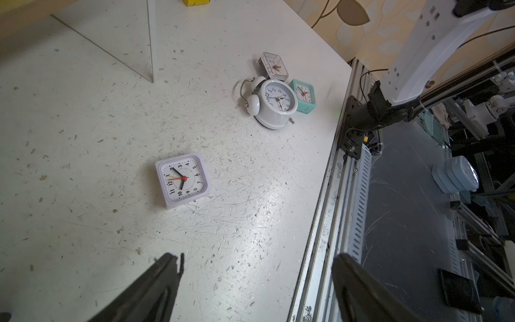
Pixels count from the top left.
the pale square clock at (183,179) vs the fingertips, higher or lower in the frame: higher
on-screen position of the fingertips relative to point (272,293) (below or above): above
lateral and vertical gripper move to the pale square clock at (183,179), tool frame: left: 98 millimetres, down: 42 millimetres
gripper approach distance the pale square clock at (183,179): 142 millimetres
